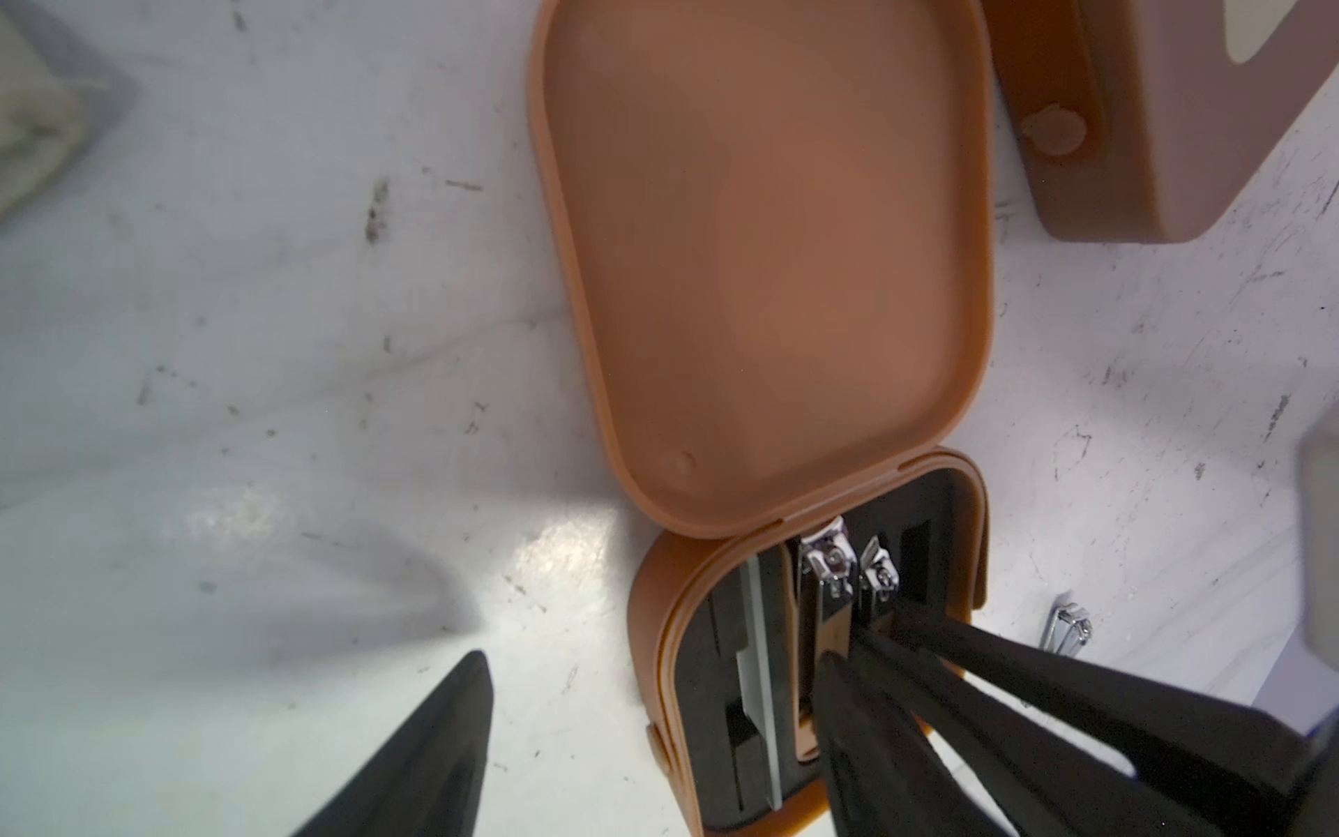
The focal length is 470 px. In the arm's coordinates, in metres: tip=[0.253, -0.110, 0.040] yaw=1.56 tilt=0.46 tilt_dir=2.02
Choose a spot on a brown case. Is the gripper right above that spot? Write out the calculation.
Brown case: pixel (1155, 94)
Where the gripper would land: (637, 635)
Offset right in the picture ≈ 0.120 m
Offset up in the picture ≈ 0.109 m
Picture right, in the arm's axes = (cos(yaw), sin(yaw)) = (cos(1.56), sin(1.56)) = (0.011, 1.000)
Picture up, in the arm's axes = (-sin(yaw), cos(yaw)) = (-1.000, 0.011)
Move = offset right · picture right + offset up · picture up = 0.120 · (0.011, 1.000) + 0.109 · (-1.000, 0.011) = (-0.108, 0.121) m
Target = tip + move = (0.253, -0.110) + (-0.108, 0.121) = (0.145, 0.011) m
Length of the move = √((-0.108)² + 0.121²) = 0.162 m
Lined up (within 0.02 m)? 0.162 ≥ 0.02, so no
